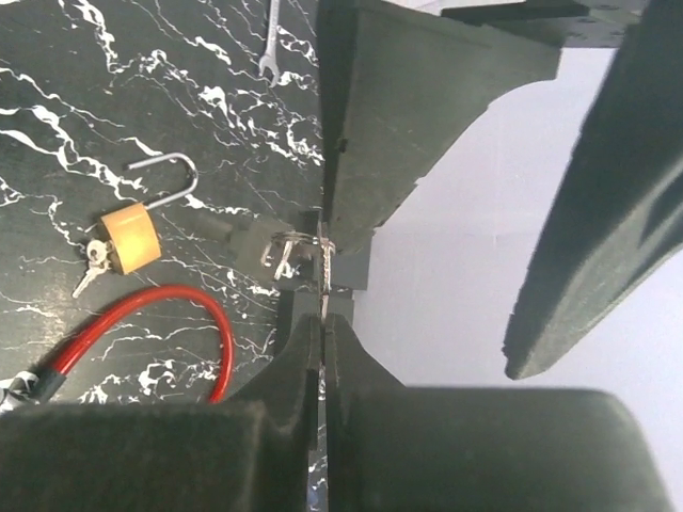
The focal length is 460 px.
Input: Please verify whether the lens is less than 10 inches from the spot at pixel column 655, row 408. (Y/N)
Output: N
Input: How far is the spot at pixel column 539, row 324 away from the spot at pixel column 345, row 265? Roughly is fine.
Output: roughly 25 inches
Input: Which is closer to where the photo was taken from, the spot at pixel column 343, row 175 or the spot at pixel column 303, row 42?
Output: the spot at pixel column 343, row 175
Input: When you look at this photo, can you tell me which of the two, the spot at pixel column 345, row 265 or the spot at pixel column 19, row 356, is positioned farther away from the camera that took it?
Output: the spot at pixel column 345, row 265
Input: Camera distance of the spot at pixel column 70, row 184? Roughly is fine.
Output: roughly 15 inches
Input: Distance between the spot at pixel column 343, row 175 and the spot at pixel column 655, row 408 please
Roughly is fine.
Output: roughly 25 inches
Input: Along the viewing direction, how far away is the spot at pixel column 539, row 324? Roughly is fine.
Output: roughly 3 inches
